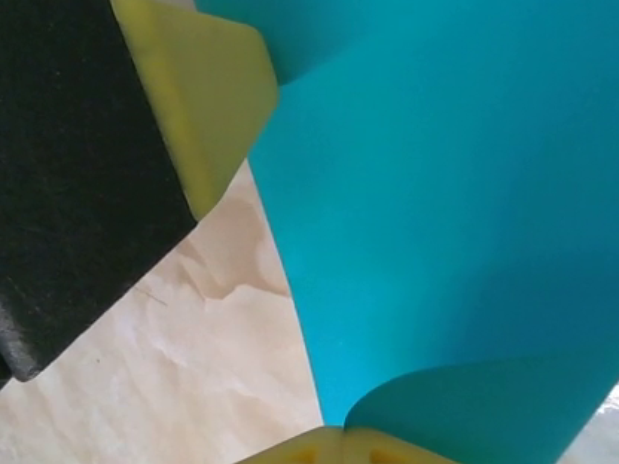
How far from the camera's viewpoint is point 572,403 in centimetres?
10.4

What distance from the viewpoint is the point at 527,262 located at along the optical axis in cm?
10.3

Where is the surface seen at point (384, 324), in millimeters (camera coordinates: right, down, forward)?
(17, 20, 128)

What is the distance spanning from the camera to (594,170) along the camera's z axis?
3.57 inches

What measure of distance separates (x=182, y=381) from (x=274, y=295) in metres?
0.06

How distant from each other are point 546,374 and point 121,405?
0.17 m

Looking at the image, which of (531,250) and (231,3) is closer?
(531,250)

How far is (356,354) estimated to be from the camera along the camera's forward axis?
0.14 m

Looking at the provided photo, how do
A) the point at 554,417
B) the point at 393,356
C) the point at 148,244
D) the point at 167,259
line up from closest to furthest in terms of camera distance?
the point at 148,244 < the point at 554,417 < the point at 393,356 < the point at 167,259

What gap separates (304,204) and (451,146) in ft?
0.13

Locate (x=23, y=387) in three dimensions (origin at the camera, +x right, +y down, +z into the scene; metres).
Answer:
(-0.138, 0.075, 0.288)

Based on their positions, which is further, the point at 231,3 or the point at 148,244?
the point at 231,3

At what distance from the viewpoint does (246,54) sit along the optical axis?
109mm

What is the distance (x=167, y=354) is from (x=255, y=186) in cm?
7.7

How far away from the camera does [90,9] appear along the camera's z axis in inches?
3.09

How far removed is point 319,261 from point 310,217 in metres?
0.01

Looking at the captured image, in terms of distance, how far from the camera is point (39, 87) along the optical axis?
0.237 feet

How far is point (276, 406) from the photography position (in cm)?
16.1

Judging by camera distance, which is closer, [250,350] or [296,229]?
[296,229]

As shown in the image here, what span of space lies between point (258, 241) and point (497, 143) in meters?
0.07

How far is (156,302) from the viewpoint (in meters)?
0.19

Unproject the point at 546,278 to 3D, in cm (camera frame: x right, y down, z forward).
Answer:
(4.2, 0.8, 10.1)

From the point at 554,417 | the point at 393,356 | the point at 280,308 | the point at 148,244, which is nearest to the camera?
the point at 148,244
